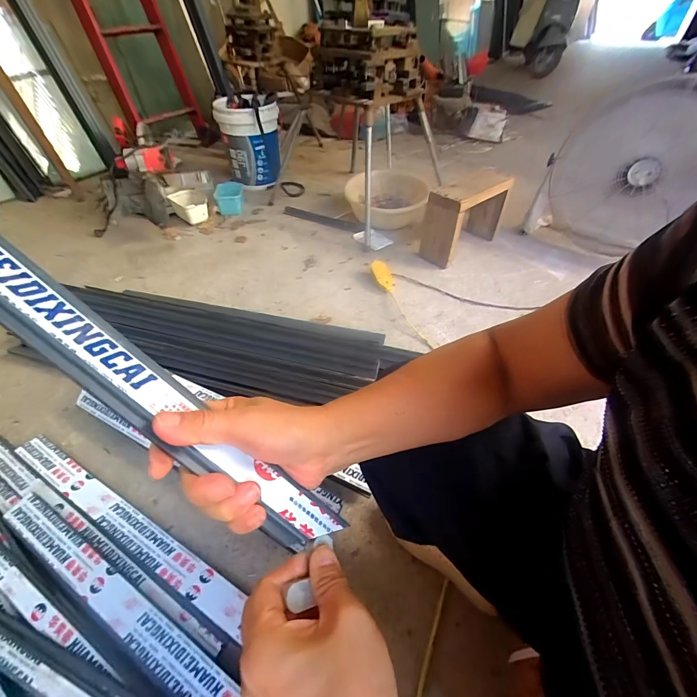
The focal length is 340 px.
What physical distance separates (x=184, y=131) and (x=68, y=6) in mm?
715

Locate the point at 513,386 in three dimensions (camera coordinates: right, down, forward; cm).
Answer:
(16.0, 3.7, 33.2)

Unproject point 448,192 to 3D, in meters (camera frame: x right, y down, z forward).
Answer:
(0.351, -0.547, 1.204)

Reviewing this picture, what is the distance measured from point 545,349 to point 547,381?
3.1 cm

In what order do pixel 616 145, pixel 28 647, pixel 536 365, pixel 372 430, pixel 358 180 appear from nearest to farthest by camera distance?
pixel 372 430 → pixel 536 365 → pixel 28 647 → pixel 616 145 → pixel 358 180

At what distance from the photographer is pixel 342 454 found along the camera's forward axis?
10.70 inches

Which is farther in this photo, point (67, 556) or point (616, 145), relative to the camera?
point (616, 145)

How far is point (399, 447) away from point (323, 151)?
2570mm

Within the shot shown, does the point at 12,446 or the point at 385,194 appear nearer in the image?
the point at 12,446

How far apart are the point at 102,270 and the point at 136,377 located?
148.5 centimetres

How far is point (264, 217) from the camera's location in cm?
162.7

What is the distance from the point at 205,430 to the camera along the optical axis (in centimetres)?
22.1

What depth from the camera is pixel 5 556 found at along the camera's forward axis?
0.593m

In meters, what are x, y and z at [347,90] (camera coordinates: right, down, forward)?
(-0.006, -1.013, 1.348)

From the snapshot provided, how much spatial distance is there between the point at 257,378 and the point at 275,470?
2.069 ft

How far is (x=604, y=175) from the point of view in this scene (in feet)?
4.402

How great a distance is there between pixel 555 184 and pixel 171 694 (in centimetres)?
182.2

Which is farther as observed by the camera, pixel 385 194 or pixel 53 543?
pixel 385 194

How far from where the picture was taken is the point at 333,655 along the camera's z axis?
7.10 inches

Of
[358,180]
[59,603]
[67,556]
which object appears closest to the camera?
[59,603]

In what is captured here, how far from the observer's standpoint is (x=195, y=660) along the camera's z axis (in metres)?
0.512

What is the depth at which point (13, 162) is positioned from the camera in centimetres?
176.8

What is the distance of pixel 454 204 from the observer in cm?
117.1
